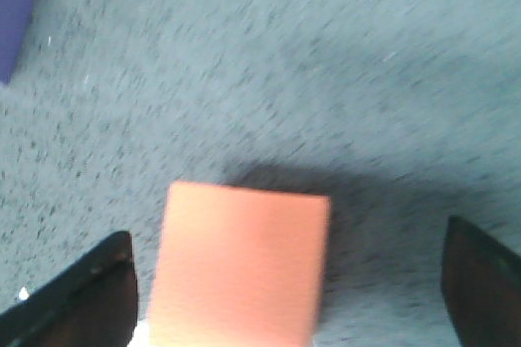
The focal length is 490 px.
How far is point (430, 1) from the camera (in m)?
0.25
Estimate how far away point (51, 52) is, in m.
0.27
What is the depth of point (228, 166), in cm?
24.4
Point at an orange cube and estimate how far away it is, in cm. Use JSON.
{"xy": [240, 269], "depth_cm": 17.3}
